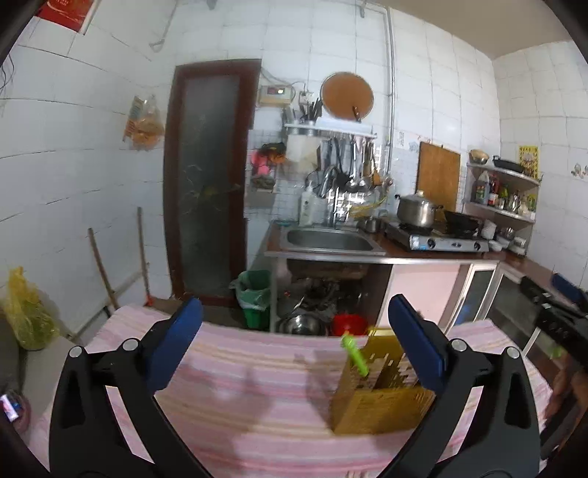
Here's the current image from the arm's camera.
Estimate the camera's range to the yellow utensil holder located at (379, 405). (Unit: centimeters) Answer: 21
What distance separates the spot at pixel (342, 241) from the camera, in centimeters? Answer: 122
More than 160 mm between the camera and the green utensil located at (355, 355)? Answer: yes
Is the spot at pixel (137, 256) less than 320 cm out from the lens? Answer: yes
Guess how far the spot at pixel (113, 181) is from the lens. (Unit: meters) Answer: 1.11
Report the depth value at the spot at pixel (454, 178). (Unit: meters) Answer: 1.46
